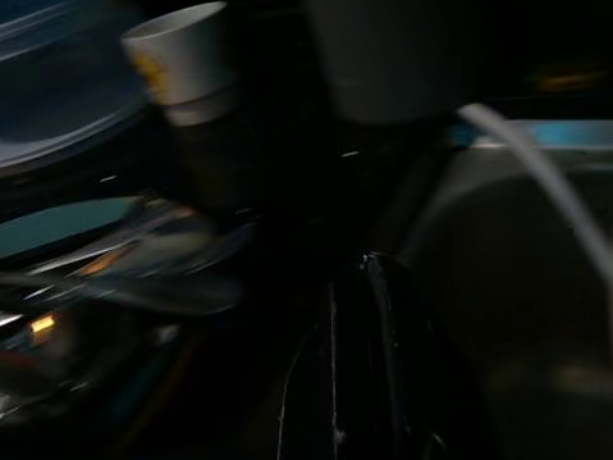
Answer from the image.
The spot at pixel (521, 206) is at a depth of 0.31 m.
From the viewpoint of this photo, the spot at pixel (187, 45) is 0.40 m away.
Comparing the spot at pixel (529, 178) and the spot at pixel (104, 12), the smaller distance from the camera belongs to the spot at pixel (529, 178).
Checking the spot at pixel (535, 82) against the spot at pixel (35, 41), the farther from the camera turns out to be the spot at pixel (35, 41).
